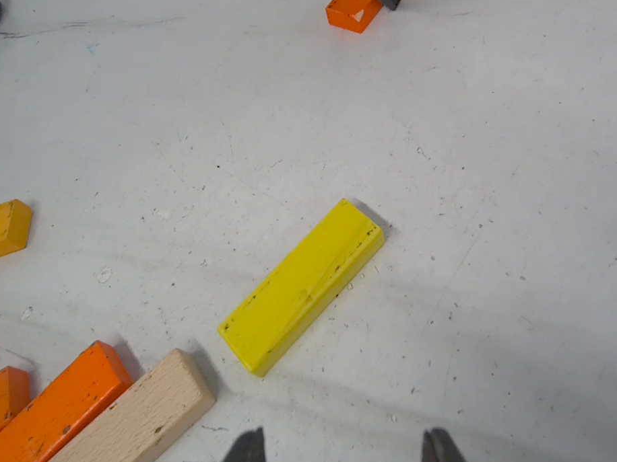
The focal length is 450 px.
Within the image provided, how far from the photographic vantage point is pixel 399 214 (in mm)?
241

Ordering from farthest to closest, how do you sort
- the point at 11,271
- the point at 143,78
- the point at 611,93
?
the point at 143,78 > the point at 11,271 > the point at 611,93

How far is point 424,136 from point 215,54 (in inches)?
7.11

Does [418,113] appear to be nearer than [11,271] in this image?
Yes

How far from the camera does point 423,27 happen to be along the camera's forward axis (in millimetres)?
298

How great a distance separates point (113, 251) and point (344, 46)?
0.195 meters

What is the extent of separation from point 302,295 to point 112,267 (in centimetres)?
12.6

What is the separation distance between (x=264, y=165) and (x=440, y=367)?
0.151m

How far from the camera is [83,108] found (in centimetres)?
35.7

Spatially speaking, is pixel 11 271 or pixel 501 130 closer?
pixel 501 130

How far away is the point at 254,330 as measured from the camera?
0.726 feet

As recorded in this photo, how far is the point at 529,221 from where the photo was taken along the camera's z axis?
0.718ft

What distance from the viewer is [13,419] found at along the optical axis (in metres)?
0.236

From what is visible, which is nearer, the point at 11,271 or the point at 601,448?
the point at 601,448

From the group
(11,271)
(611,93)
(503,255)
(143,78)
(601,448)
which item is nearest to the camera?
(601,448)

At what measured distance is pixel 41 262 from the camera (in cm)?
29.6

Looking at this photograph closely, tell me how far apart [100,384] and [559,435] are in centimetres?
20.5

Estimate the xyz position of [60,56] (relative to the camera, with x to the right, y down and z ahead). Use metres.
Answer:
(-0.214, -0.143, 0.401)

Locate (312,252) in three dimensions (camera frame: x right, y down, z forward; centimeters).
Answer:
(0.3, 0.9, 23.1)

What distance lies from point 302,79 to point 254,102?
0.118ft

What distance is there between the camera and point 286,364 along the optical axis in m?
0.225

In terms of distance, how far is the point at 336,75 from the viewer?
0.299 meters

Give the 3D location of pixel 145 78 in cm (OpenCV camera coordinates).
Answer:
(-12.4, -11.1, 35.4)
